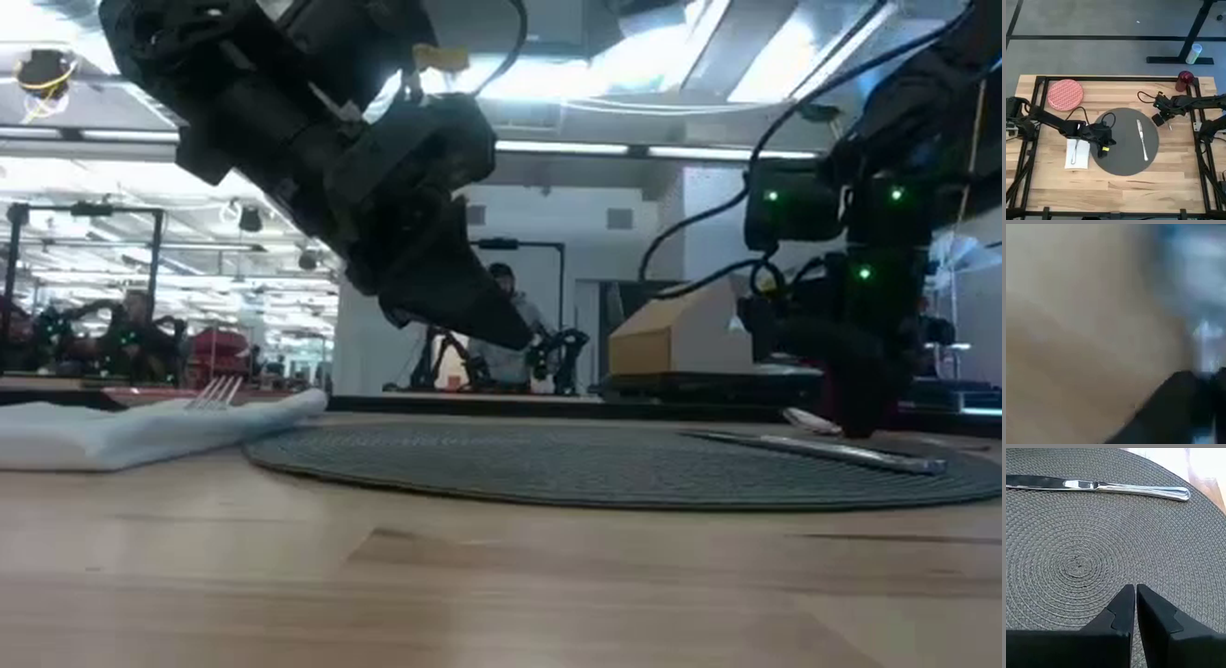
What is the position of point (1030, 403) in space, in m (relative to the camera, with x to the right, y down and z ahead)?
(-0.023, 0.019, 0.109)

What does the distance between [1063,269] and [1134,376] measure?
1.42 inches

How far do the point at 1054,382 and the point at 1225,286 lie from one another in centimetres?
5.5

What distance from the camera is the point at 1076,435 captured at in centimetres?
11.1

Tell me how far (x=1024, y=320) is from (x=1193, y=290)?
47mm

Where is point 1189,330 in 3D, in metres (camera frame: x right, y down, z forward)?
(0.022, -0.001, 0.107)

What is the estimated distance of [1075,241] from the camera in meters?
0.104

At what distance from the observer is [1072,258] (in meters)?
0.104

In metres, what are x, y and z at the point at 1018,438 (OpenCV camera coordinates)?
(-0.027, 0.029, 0.111)

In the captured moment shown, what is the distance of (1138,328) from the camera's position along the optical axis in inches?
4.21

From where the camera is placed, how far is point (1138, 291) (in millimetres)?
106

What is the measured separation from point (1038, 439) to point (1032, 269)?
0.048 metres

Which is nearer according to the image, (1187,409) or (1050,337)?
(1187,409)

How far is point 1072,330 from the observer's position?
0.351 feet

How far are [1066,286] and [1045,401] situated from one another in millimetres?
33

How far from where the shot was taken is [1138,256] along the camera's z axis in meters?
0.104

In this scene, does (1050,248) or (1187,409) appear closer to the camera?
(1187,409)

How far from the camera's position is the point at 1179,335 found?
10.7cm

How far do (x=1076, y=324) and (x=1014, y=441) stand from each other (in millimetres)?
37

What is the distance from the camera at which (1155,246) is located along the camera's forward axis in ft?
0.341
